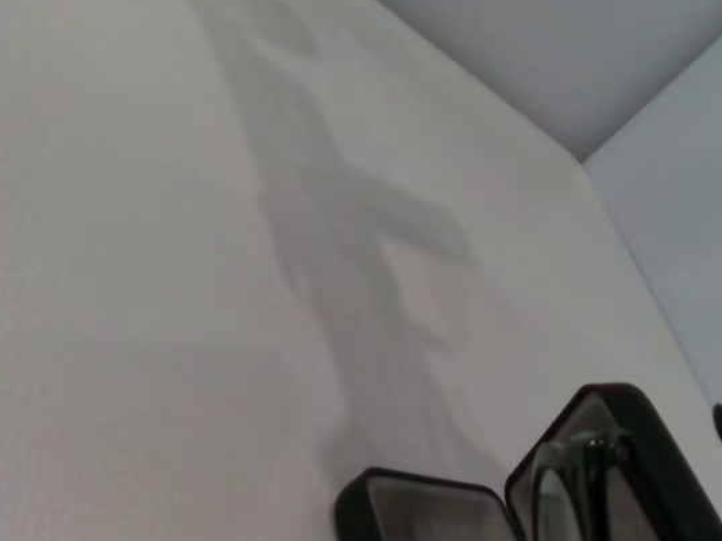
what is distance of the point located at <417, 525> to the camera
From the viewpoint of this photo, the point located at <417, 525> is 22.6 cm away.
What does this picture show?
It shows a pale, mostly empty surface with a blurry shadow across it and black-edged parts beside a clear, shiny object at the bottom right.
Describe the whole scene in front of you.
Most of the view is a plain, pale surface with a soft grey shadow stretching across it. At the bottom right are black-rimmed shapes with greyish inner faces, and a clear, shiny object overlaps one of them. Plain light grey surfaces meet at a corner in the upper right.
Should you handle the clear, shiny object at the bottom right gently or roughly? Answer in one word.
Gently
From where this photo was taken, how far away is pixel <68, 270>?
The depth of pixel <68, 270> is 20.7 cm.
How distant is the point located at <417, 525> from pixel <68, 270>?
Pixel <68, 270> and the point located at <417, 525> sit about 11.5 cm from each other.
